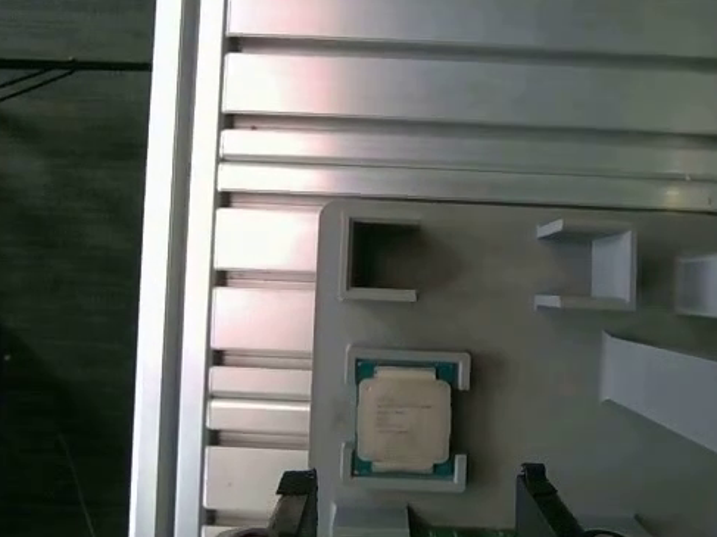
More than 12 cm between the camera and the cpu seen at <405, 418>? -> Yes
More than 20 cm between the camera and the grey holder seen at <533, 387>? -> Yes
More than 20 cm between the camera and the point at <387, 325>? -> Yes
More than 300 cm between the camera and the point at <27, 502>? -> No
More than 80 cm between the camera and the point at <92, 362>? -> Yes
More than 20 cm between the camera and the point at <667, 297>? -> Yes
